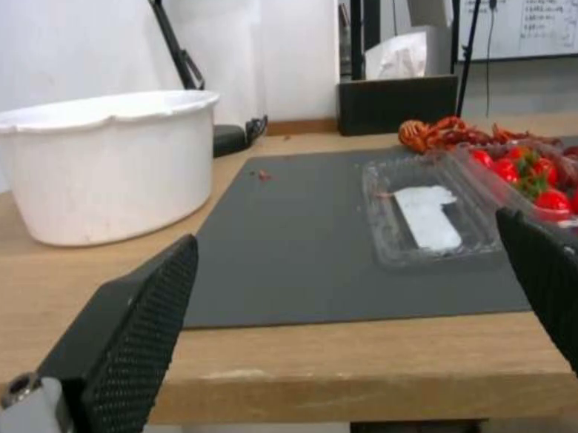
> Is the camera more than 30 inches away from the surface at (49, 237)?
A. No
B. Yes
A
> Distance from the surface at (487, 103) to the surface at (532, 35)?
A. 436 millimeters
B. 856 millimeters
A
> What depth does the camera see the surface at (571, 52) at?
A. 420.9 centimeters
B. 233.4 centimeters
B
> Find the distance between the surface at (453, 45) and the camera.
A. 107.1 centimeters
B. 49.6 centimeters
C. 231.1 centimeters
C
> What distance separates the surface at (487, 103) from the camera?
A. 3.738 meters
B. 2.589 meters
B
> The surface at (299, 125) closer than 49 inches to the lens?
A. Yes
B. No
A
